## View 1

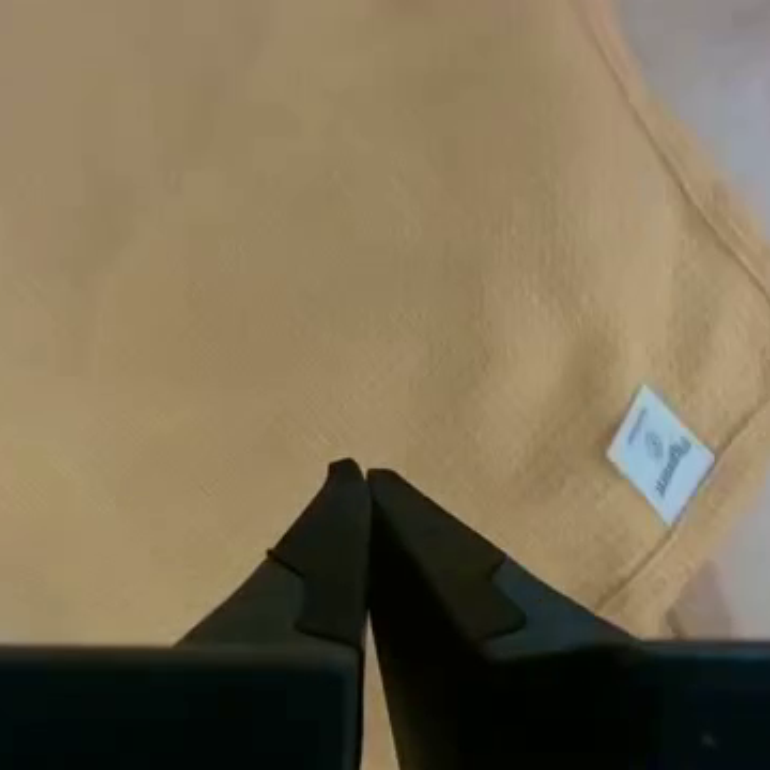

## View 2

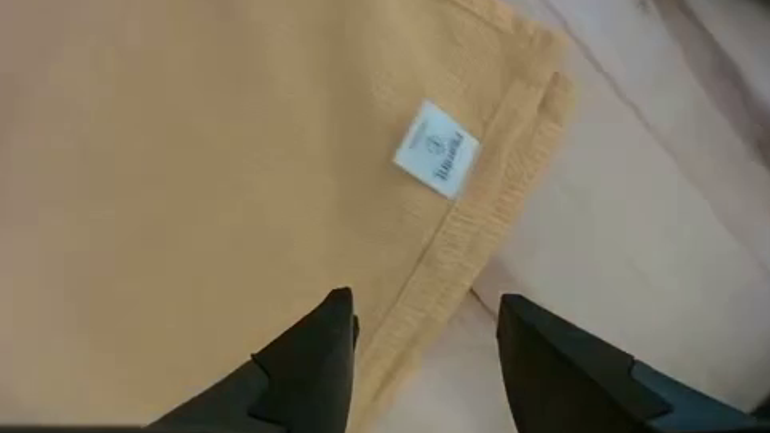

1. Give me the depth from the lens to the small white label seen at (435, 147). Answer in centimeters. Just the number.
21.0
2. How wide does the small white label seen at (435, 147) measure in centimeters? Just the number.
2.9
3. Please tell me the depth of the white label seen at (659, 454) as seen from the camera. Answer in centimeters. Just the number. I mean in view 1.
19.7
